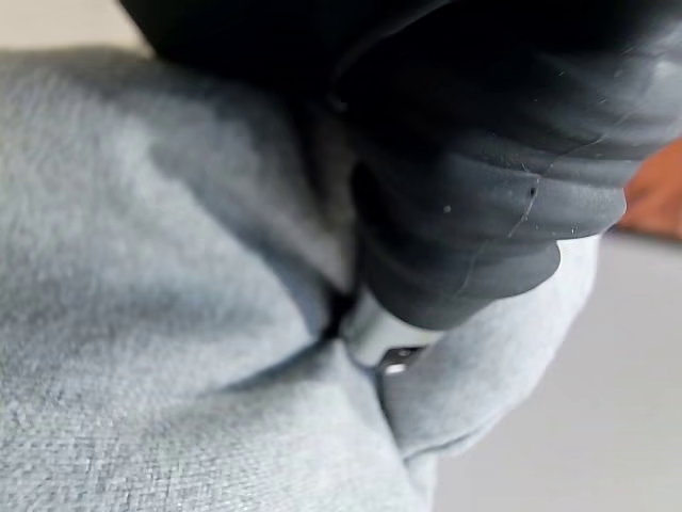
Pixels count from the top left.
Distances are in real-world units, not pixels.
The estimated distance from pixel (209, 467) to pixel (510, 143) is 2.9 inches.
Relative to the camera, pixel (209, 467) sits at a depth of 2.3 inches.
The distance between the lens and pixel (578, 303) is 3.6 inches.
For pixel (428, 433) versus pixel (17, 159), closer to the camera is pixel (17, 159).
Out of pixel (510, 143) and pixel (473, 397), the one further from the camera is pixel (473, 397).
